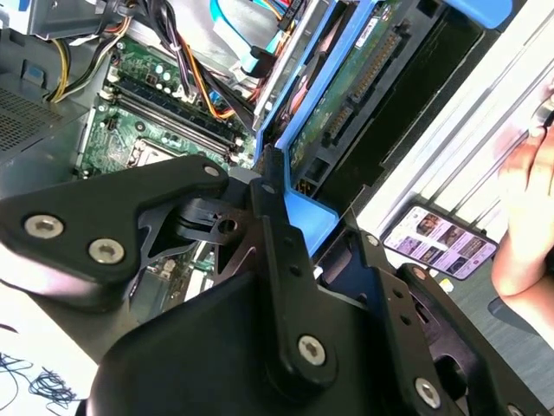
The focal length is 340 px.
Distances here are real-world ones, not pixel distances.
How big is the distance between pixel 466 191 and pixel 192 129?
14.11 inches

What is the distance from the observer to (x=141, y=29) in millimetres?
340

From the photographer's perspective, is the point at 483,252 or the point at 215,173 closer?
the point at 215,173

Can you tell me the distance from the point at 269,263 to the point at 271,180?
0.047 m

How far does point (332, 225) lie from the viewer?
0.427 ft

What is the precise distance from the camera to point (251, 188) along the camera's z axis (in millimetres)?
112

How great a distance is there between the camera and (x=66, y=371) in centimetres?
6.2

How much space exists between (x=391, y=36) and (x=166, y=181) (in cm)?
8.4

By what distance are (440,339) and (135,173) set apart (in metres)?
0.099

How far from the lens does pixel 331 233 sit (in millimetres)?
134

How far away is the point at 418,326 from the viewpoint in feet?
0.281

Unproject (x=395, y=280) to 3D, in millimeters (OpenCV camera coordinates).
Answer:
(35, 22, 100)

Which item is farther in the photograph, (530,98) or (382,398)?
(530,98)

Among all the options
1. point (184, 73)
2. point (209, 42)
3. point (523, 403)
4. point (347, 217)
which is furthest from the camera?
point (209, 42)

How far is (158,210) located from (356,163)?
0.243 feet

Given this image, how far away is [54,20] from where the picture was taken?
227mm

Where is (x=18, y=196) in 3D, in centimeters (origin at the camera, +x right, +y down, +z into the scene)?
(-5.1, -0.2, 6.7)

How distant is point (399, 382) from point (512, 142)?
0.454m

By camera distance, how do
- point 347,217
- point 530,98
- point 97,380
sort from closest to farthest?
point 97,380
point 347,217
point 530,98

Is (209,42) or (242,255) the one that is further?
(209,42)

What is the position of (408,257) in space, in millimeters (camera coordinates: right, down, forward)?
(190, 75, 491)

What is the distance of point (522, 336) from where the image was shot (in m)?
1.895

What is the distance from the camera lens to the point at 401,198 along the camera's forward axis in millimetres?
456
